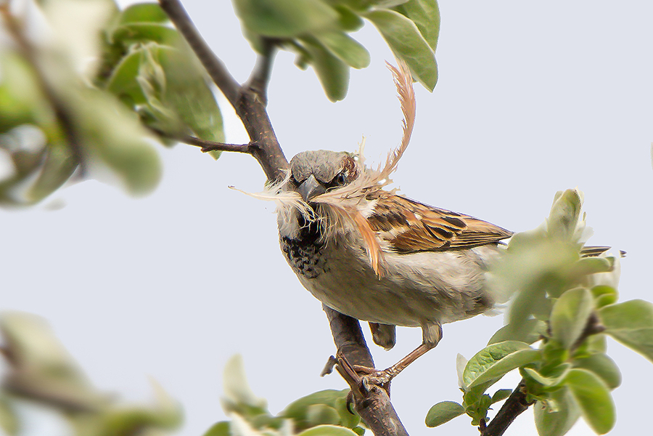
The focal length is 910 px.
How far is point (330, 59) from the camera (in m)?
0.335
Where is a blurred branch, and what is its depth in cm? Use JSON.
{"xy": [207, 143], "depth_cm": 42.6}
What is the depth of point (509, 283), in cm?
34.7
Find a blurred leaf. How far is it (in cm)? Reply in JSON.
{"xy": [117, 141], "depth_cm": 29.1}
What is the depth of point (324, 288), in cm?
63.0
